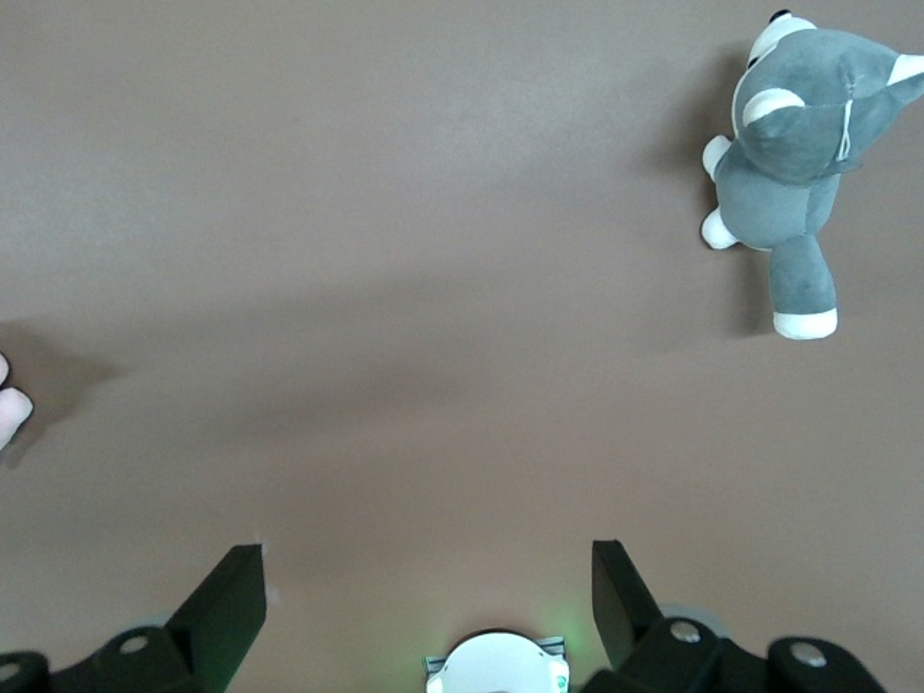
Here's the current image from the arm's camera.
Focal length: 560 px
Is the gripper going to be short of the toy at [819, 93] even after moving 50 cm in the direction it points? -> No
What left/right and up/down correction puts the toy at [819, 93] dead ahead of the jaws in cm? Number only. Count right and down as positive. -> (27.4, -21.8)
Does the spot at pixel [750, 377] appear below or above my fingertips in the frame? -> Above
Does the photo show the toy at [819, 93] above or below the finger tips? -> Above
